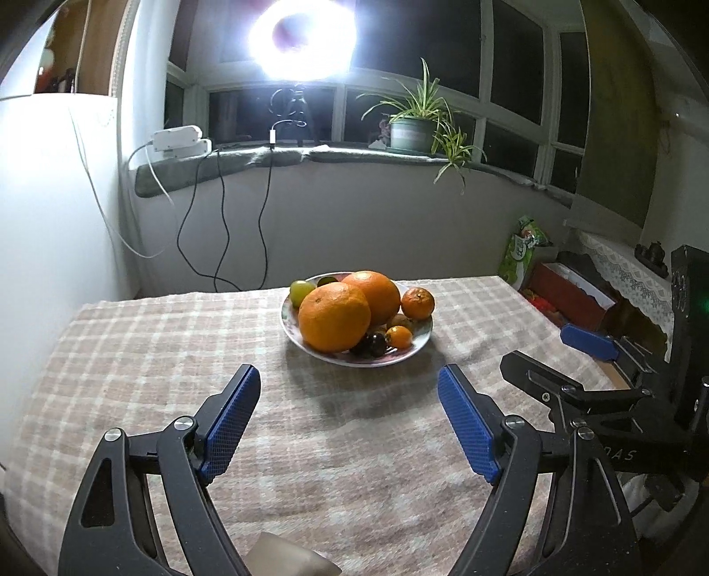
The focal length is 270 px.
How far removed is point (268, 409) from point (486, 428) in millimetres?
206

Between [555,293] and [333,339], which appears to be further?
[555,293]

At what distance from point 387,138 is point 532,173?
1.276m

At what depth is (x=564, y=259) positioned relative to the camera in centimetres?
82.7

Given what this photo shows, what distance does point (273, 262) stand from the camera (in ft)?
2.207

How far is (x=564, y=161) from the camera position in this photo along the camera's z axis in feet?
4.699

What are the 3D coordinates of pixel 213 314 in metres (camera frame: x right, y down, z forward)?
(-0.184, 0.027, 0.336)

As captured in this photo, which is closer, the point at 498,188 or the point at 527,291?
the point at 498,188

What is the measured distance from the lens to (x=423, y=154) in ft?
2.109

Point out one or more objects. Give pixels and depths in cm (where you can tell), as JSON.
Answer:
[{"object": "white plate", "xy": [421, 343], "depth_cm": 27.4}, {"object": "checked tablecloth", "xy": [177, 354], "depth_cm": 26.6}, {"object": "mandarin", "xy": [418, 302], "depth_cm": 29.4}, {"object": "small kumquat", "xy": [399, 336], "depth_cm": 27.1}, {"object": "green fruit", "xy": [301, 288]}]

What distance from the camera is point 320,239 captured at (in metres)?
0.674

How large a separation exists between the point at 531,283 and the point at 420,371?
782 millimetres

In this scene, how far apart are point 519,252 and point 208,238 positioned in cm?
94.3

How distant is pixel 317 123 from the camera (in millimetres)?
1162

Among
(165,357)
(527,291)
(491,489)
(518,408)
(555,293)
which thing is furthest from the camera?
(527,291)

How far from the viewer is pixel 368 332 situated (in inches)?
11.93

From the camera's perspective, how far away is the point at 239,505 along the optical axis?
0.143m

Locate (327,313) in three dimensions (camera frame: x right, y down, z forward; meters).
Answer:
(-0.020, 0.017, 0.241)
